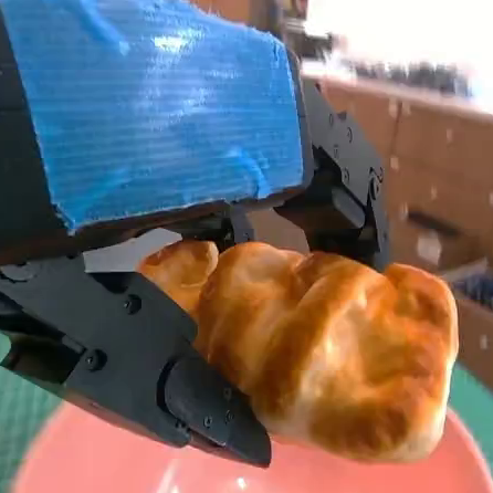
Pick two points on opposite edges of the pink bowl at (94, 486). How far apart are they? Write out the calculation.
Physical size ≈ 20.5 cm
Opposite edges: (21, 467), (488, 467)
Size in pixels = 488 - 21 = 467 px
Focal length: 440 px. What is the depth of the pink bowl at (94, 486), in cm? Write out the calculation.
Distance = focal length · physical size / size in pixels = 440 · 20.5 / 467 = 19.3 cm
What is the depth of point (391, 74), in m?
2.347
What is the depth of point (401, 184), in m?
2.123
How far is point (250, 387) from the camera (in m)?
0.113
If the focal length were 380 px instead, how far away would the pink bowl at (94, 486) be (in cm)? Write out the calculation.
Distance = focal length · physical size / size in pixels = 380 · 20.5 / 467 = 16.7 cm
